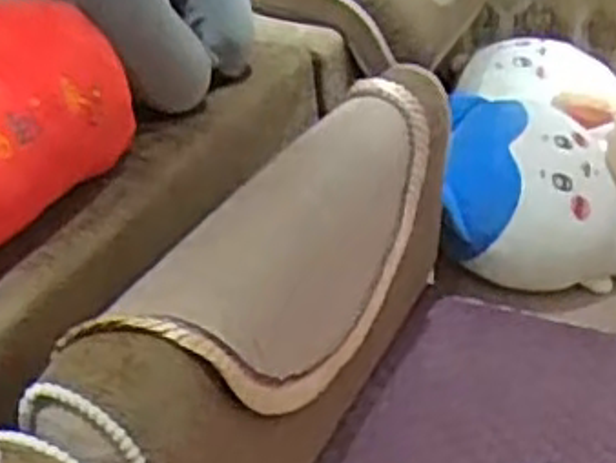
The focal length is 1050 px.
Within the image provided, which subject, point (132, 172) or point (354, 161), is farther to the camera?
point (354, 161)

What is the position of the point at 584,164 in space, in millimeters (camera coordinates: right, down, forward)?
(486, -117, 1842)

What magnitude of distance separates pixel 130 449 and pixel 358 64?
0.928 meters

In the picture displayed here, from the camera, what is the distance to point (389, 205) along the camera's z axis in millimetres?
1498

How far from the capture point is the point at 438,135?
1.580 m

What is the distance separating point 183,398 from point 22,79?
34.0 cm

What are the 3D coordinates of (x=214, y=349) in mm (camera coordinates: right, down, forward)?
(-93, 116, 1032)

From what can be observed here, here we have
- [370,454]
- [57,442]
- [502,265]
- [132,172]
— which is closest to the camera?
[57,442]

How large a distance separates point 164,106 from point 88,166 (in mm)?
199

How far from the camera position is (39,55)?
104.7cm

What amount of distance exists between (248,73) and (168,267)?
1.402 ft

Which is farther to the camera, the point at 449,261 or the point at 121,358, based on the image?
the point at 449,261

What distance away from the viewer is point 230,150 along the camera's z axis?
55.90 inches

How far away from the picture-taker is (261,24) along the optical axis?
5.118ft

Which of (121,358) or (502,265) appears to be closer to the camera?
(121,358)

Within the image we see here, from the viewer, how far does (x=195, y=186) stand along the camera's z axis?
1.344 metres

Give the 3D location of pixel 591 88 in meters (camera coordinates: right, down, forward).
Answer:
(0.603, -0.303, 2.235)

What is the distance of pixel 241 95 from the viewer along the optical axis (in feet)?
4.775

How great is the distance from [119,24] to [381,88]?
0.454 metres

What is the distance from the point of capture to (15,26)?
40.80 inches

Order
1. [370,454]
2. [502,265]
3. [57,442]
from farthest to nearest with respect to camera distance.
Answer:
[502,265]
[370,454]
[57,442]

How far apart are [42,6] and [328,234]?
0.502 m

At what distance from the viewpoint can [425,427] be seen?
4.670 ft
